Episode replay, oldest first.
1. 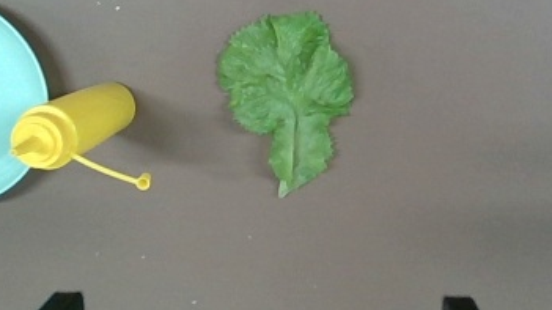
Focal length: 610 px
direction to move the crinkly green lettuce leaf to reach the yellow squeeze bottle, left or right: left
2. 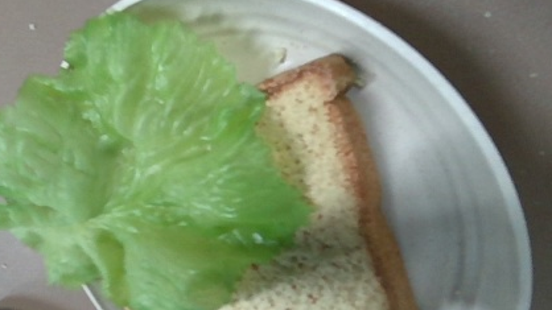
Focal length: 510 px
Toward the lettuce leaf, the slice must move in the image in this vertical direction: up.
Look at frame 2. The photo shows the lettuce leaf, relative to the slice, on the left.
